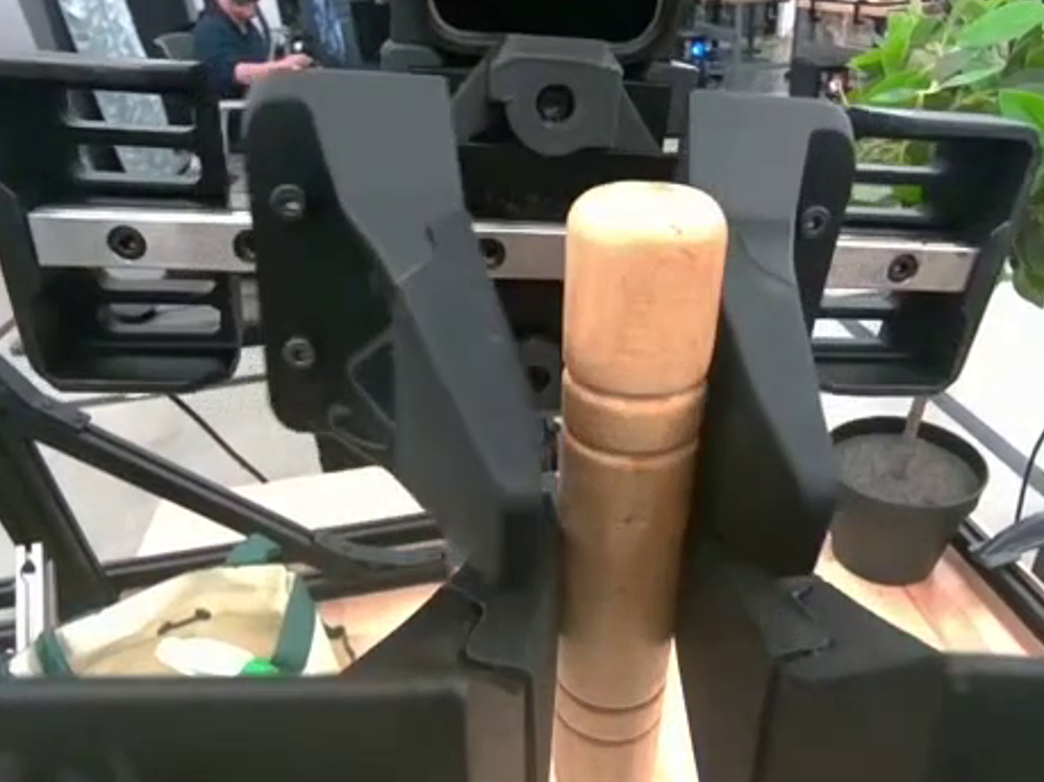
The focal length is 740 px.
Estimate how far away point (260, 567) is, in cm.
46.2
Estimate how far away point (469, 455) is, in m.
0.074
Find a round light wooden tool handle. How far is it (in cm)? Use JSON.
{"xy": [644, 226], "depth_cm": 7.6}
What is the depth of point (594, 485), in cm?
9.0
